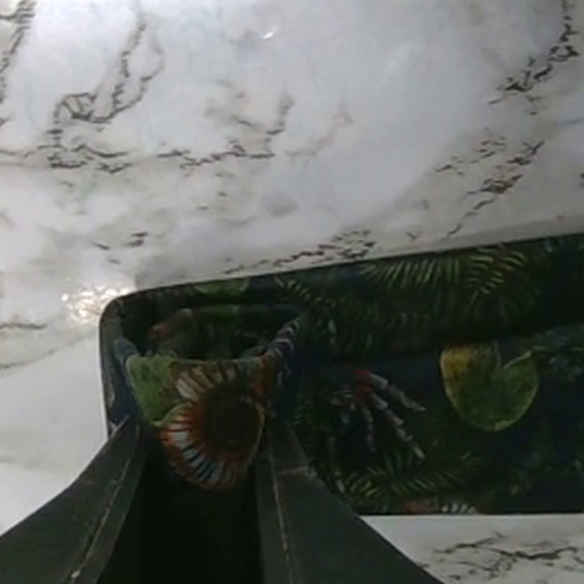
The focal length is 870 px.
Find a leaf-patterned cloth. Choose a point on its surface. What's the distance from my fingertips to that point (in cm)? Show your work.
Where the fingertips would meet: at (206, 441), depth ≈ 14.9 cm
Leaf-patterned cloth: at (543, 375), depth ≈ 16.3 cm
Forward = object depth − fingertip depth = 16.3 − 14.9 = 1.4 cm
Right of the fingertips ≈ 6.3 cm
Down from the fingertips ≈ -1.1 cm
Distance = √(forward² + right² + down²) = √(1.4² + 6.3² + (-1.1)²) = 6.5 cm
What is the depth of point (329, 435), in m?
0.18
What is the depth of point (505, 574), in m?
0.19
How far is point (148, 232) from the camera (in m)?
0.18
